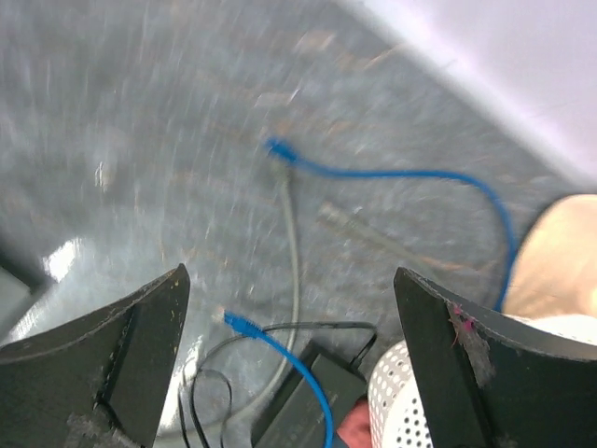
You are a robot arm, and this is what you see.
dist the point at (300,19) to the power brick at (308,397) (centimetres): 34.8
the point at (149,363) observed depth (centimetres): 10.7
distance from camera to the power brick at (308,397) (centimetres): 32.6
depth to the point at (359,306) (centimetres): 36.8
